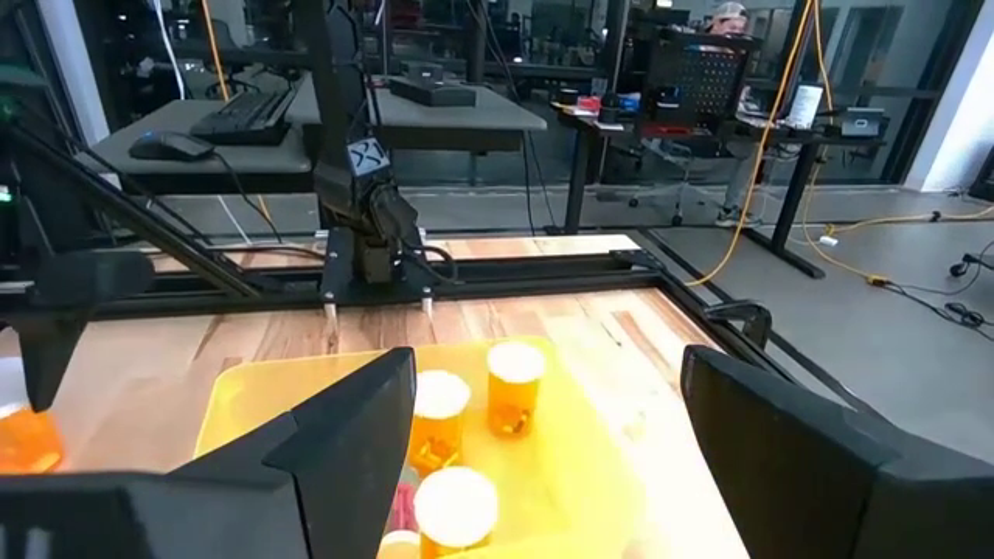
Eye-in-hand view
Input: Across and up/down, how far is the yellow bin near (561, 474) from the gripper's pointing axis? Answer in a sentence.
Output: The sideways and vertical offset from the gripper's axis to the yellow bin near (561, 474) is 1 inch to the right and 8 inches down.
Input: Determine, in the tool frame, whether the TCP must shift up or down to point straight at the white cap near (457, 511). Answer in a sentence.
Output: To aim directly at the white cap near (457, 511), the end effector must shift, in its own frame, down.
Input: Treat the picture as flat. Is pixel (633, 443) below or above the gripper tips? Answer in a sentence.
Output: Pixel (633, 443) appears below the gripper tips in the picture.
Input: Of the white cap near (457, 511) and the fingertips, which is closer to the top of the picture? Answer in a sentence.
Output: The fingertips are closer to the top edge than the white cap near (457, 511).
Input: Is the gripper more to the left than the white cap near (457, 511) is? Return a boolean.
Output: false
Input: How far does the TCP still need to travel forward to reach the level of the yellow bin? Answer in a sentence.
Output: The along-axis distance from the fingertips to the yellow bin works out to 8 inches.
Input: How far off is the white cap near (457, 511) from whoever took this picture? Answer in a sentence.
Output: From the viewpoint of this photo, the white cap near (457, 511) is 10 inches away.
